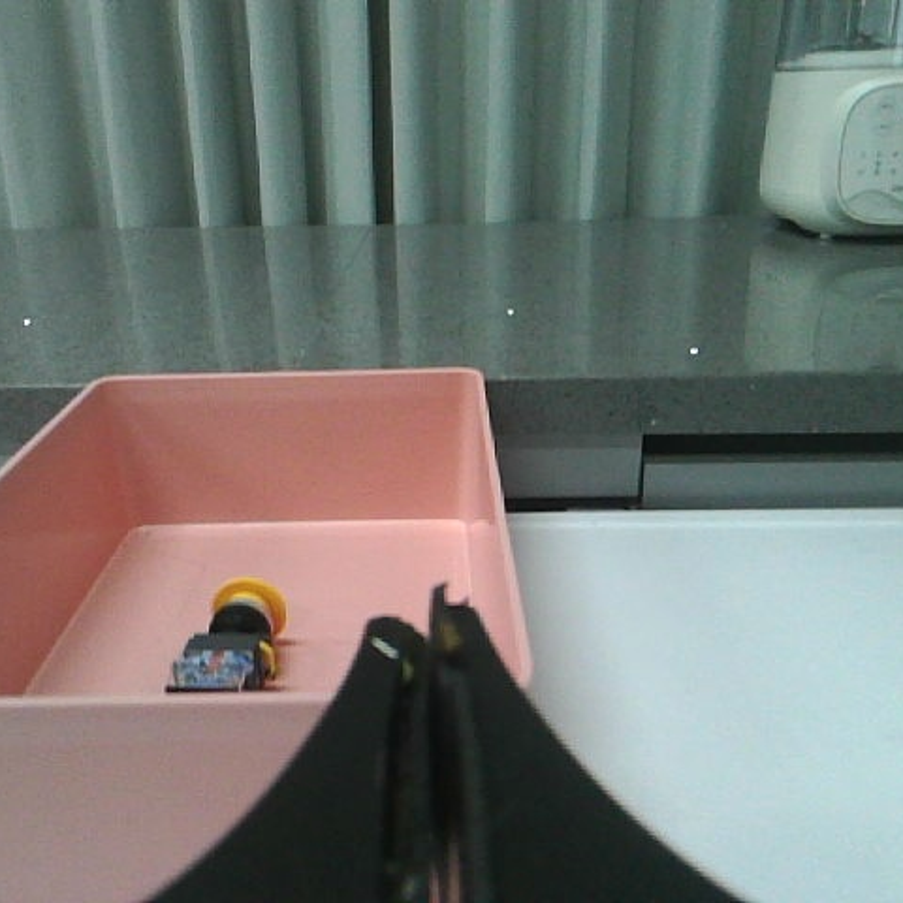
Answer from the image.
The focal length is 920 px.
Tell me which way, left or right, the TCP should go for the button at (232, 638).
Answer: Hmm, left.
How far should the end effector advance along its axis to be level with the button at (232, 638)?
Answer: Still 26.8 cm.
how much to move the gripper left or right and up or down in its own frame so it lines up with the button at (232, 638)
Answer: It's 8.6 cm to the left and 16.9 cm down.
